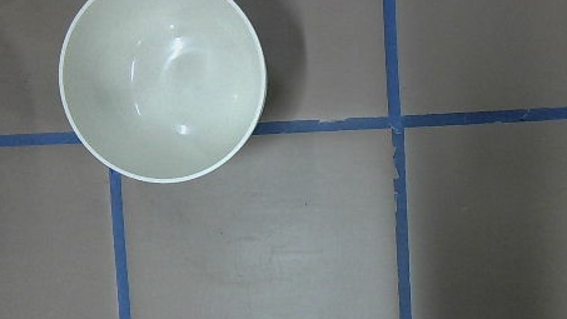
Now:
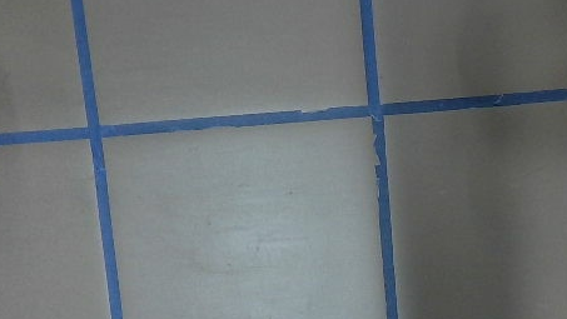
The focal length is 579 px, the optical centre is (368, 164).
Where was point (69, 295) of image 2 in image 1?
[79, 300]
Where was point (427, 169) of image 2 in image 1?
[448, 185]
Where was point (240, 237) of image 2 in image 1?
[253, 247]
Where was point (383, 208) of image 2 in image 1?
[401, 223]
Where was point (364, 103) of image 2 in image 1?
[385, 114]
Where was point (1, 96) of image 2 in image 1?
[22, 97]
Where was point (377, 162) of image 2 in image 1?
[396, 175]
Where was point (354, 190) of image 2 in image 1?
[371, 204]
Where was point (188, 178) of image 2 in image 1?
[202, 185]
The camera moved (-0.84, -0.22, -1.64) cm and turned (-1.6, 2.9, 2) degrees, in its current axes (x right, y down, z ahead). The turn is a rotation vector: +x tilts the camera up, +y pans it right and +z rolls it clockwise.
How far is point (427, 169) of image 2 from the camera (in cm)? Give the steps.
In image 1: (448, 185)
Lens distortion: small
Corrected for the turn = (448, 185) rotated by (1.6, -2.9, -2) degrees = (419, 166)
Parallax in x = 419 − 427 = -8 px, too small to triangulate
Depth by eye ≈ 49.2 cm
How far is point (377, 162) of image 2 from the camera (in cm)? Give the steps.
In image 1: (396, 175)
Lens distortion: small
Corrected for the turn = (396, 175) rotated by (1.6, -2.9, -2) degrees = (367, 158)
Parallax in x = 367 − 377 = -10 px
Pixels from centre = 367 − 368 = -1 px
Depth = (focal length × move right − pixels from centre × move ahead) ÷ parallax = (579 × (-0.84) − (-1) × (-1.64)) ÷ (-10) = (-486.36 − 1.64) ÷ (-10) = -488 ÷ (-10) = 48.8 cm
